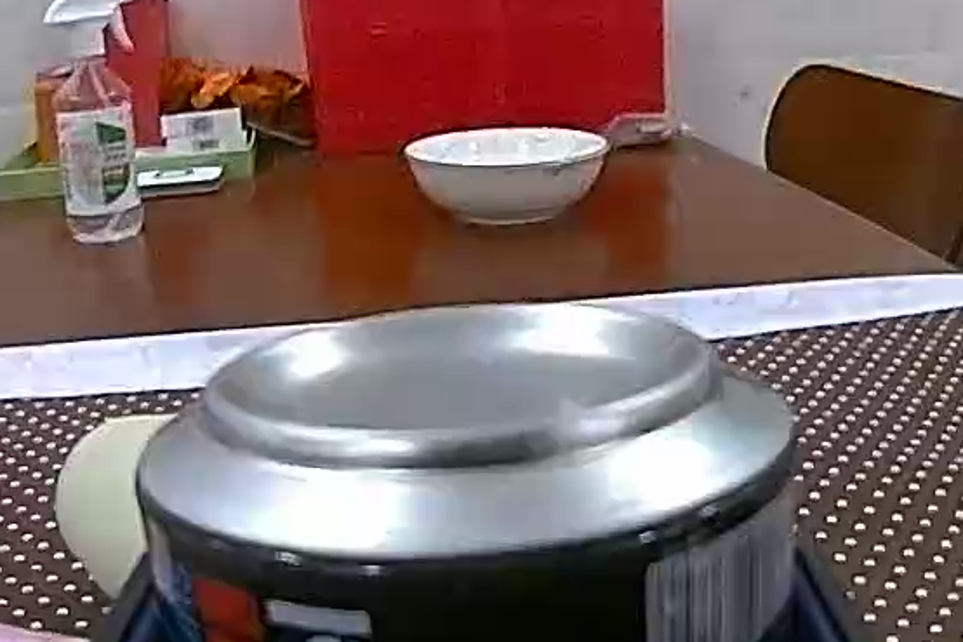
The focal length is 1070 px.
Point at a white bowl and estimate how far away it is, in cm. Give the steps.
Location: (473, 173)
Opposite edges: (412, 176), (597, 176)
Size in the image = 597 - 412 = 185 px
True size ~ 15.1 cm
Depth = focal length * true size / size in the image = 1070 * 15.1 / 185 = 87.3 cm
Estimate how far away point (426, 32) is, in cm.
119.4
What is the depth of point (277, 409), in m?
0.09
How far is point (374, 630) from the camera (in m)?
0.08
